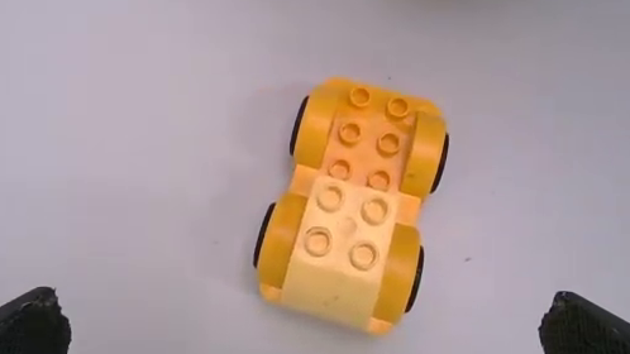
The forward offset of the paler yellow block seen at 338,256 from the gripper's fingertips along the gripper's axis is sixty-four millimetres.
